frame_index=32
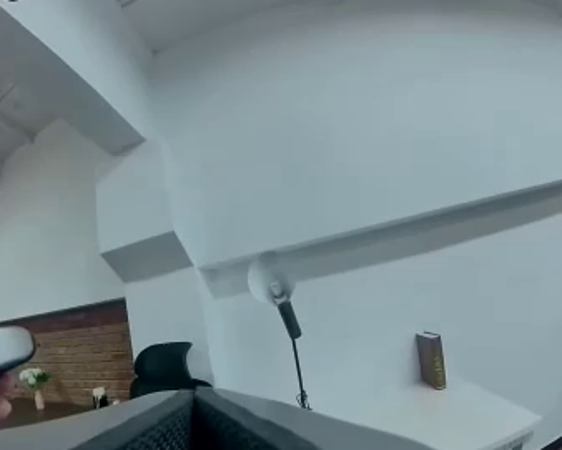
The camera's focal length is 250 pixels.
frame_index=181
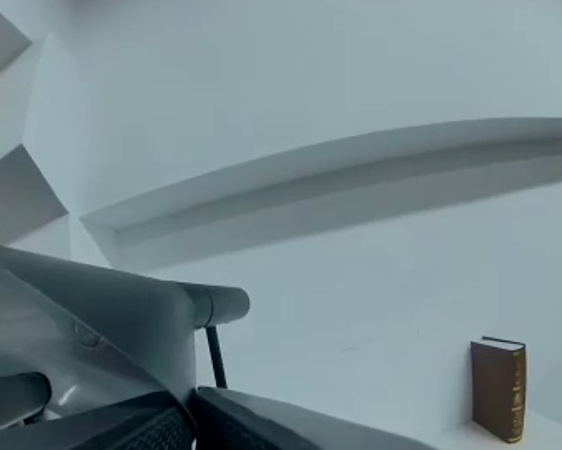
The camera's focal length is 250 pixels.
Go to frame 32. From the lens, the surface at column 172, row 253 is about 39.5 in away.
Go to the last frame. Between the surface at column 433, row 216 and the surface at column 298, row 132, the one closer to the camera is the surface at column 298, row 132.
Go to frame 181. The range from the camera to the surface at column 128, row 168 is 20.8 in.
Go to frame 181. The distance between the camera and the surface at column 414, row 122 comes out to 22.3 in.
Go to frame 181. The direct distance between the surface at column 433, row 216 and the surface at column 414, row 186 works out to 3.6 in.
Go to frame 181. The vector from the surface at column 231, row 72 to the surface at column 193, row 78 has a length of 4.0 in.
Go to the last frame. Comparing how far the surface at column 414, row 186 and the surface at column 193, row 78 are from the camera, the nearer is the surface at column 193, row 78.
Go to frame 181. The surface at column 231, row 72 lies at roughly 23.8 in from the camera.
